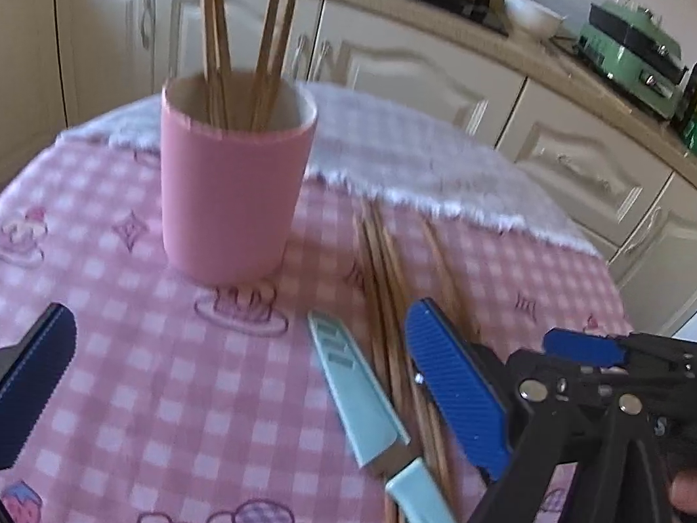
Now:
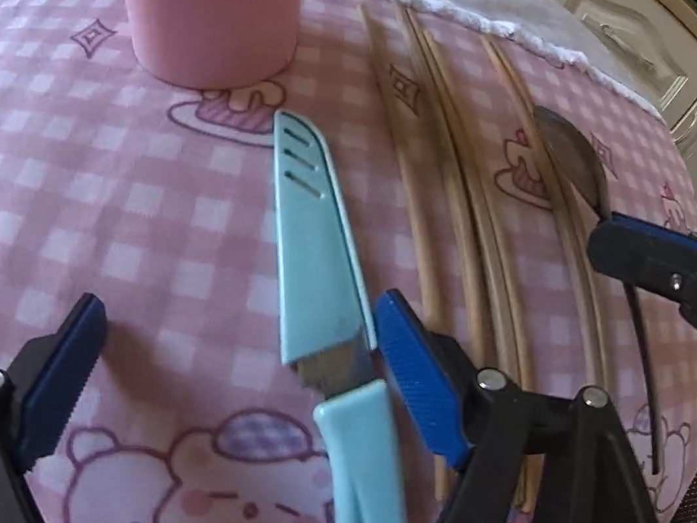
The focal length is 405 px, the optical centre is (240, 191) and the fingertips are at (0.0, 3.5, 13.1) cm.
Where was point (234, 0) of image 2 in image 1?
[247, 238]
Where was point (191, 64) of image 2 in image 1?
[211, 272]
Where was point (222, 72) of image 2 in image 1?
[233, 277]
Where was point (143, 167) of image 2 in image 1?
[180, 347]
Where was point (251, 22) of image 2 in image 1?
[257, 249]
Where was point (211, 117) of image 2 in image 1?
[225, 310]
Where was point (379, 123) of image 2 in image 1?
[342, 312]
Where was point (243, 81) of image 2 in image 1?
[246, 279]
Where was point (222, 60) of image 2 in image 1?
[234, 271]
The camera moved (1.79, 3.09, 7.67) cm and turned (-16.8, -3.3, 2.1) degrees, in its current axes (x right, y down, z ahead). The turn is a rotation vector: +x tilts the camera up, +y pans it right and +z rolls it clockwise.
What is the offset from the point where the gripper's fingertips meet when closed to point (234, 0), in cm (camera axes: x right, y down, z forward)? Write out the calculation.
Same point in image 1: (247, 238)
Lens distortion: too large to triangulate
Depth by eye ≈ 13.8 cm
Right of the camera ≈ -0.2 cm
Down from the camera ≈ -7.0 cm
Offset = (right, down, depth) - fingertips = (-0.2, -7.0, 13.8) - (0.0, 3.5, 13.1) = (-0.2, -10.5, 0.7) cm
Would closing now pinch that exact spot? no
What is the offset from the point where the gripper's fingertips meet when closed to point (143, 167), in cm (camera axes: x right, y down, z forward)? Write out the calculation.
Same point in image 1: (180, 347)
Lens distortion: small
Without the rotation = (180, 347) rotated by (16.8, 3.3, -2.1) degrees = (210, 222)
Parallax in x = 210 - 143 = 67 px
Pixels from centre = 210 - 240 = -30 px
Depth = (focal length * move right - pixels from centre * move ahead) / parallax = (405 * 1.79 - (-30) * 7.67) / 67 = (724.95 - (-230.1)) / 67 = 955.05 / 67 = 14.3 cm
Right of the camera = (x - centre x) * depth / focal length = (143 - 240) * 14.3 / 405 = -3.4 cm
Down from the camera = (y - centre y) * depth / focal length = (167 - 191) * 14.3 / 405 = -0.8 cm
Offset = (right, down, depth) - fingertips = (-3.4, -0.8, 14.3) - (0.0, 3.5, 13.1) = (-3.4, -4.3, 1.2) cm
Would closing now pinch that exact spot? no
